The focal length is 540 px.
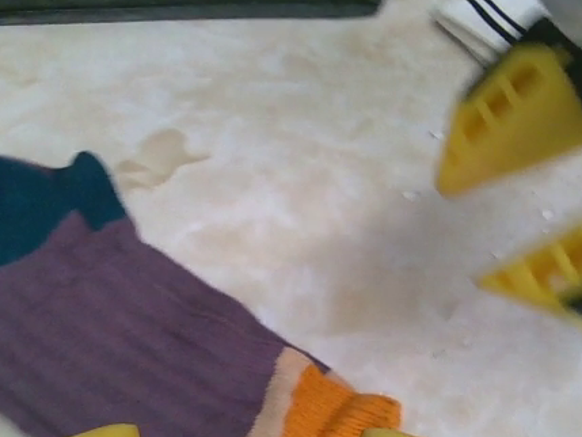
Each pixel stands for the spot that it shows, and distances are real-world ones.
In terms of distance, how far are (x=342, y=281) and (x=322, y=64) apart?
0.14 meters

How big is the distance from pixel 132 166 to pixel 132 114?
32mm

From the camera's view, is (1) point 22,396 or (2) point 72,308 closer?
(1) point 22,396

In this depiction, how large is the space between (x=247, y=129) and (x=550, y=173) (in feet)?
0.59

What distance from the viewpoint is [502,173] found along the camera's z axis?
218mm

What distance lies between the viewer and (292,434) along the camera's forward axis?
0.626ft

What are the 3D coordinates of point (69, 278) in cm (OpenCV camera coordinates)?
(-8.6, 2.3, 20.1)

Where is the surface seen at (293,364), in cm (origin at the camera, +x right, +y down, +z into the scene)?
(0.1, 5.8, 20.8)

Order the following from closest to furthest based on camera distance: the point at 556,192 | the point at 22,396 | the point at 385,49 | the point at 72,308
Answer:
the point at 22,396 < the point at 72,308 < the point at 556,192 < the point at 385,49

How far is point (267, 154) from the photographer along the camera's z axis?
27.5 cm

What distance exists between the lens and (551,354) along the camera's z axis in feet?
0.84

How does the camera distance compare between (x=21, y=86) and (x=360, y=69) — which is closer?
(x=21, y=86)

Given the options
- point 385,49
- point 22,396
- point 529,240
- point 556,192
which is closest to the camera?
point 22,396

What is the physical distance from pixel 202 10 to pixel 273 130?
0.09 metres

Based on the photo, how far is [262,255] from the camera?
9.56 inches

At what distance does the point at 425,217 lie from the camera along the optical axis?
0.28 metres

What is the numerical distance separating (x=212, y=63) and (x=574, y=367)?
0.24 meters

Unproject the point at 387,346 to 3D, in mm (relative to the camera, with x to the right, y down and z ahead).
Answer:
(42, 56, 235)

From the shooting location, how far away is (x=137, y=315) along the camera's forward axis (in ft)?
0.66

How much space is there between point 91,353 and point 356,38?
250 mm

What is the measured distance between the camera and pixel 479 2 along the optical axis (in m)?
0.38

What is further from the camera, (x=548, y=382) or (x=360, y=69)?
(x=360, y=69)

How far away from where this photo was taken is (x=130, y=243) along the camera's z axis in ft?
0.72
